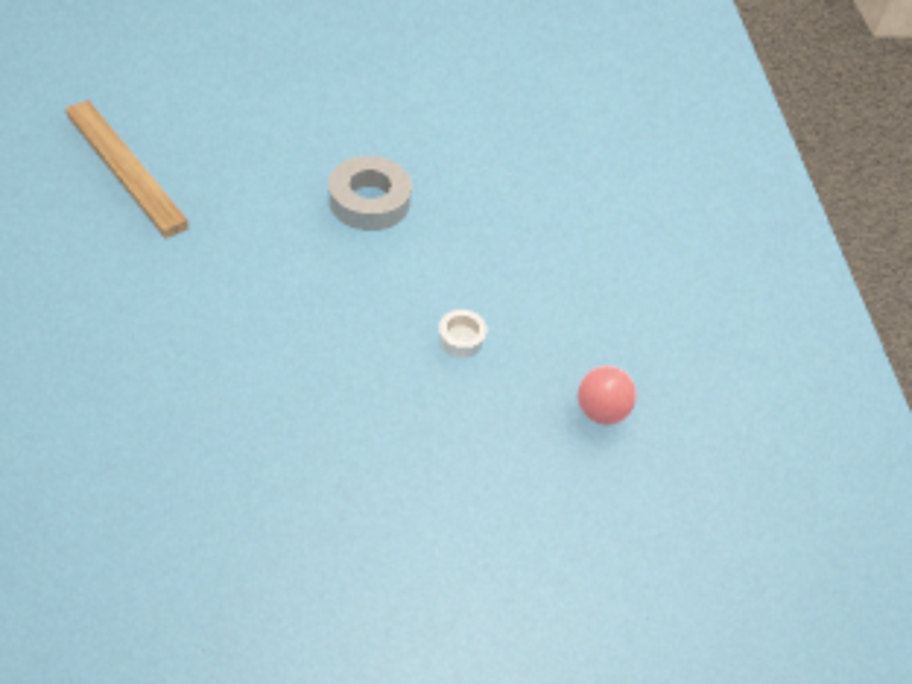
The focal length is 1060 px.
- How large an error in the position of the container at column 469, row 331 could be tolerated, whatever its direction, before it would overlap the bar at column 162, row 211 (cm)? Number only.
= 20.6
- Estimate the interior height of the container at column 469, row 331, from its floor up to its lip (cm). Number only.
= 1.1
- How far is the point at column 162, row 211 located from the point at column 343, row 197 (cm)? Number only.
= 13.3
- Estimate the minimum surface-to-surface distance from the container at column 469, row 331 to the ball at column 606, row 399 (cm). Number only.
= 7.5
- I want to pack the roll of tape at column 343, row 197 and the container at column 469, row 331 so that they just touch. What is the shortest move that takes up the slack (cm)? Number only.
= 10.3
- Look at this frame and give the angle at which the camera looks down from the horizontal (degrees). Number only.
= 52
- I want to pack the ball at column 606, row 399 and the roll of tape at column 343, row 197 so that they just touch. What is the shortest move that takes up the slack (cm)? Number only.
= 20.1
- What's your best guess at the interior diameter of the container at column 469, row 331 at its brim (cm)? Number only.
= 2.3
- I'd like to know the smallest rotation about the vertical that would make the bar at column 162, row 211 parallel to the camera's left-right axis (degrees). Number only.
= 52
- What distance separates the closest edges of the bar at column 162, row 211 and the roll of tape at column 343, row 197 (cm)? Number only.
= 10.6
